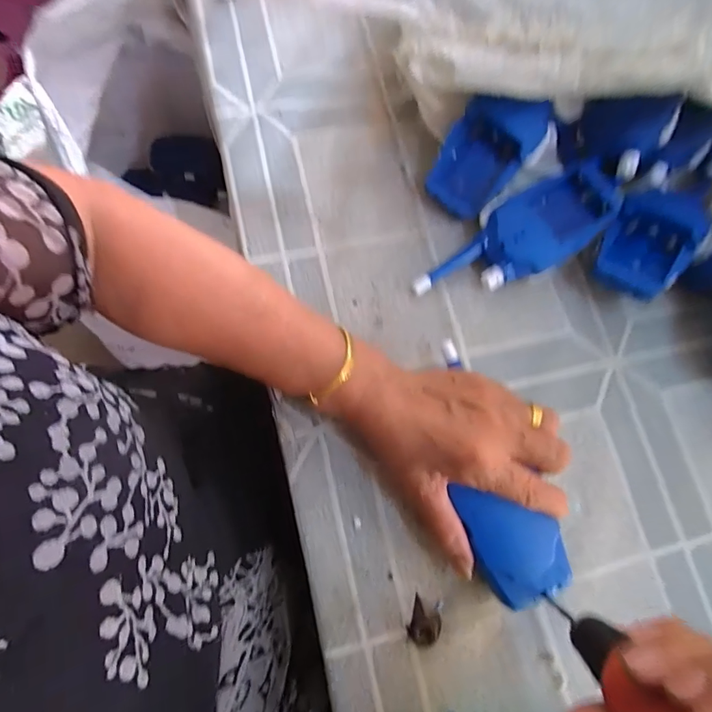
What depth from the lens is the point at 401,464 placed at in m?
0.263

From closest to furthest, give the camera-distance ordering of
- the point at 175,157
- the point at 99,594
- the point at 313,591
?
1. the point at 99,594
2. the point at 313,591
3. the point at 175,157

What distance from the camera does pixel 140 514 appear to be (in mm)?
202

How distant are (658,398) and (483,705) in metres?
0.246

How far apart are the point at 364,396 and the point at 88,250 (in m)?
0.177

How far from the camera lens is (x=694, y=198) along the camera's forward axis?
33.4 cm

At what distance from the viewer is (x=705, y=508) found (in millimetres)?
304

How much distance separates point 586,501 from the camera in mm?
301

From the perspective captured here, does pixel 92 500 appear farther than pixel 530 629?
No

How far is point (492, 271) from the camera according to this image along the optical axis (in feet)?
1.055

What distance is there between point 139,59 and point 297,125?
0.287m

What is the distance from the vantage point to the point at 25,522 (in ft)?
0.505

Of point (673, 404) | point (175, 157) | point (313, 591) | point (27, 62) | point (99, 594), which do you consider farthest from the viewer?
point (175, 157)

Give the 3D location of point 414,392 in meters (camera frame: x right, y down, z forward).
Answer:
(0.036, 0.023, 0.267)

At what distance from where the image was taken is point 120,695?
167 mm

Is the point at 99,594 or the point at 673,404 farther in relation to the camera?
the point at 673,404

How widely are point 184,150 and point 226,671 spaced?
0.690 m

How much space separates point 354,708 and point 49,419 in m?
0.241

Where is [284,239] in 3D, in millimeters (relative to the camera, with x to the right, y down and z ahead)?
(-55, -90, 332)

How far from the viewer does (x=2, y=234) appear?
0.197 m

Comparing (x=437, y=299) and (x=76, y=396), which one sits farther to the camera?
(x=437, y=299)

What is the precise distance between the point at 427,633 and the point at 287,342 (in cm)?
20.1

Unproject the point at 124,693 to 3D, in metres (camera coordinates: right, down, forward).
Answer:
(-0.091, 0.132, 0.168)
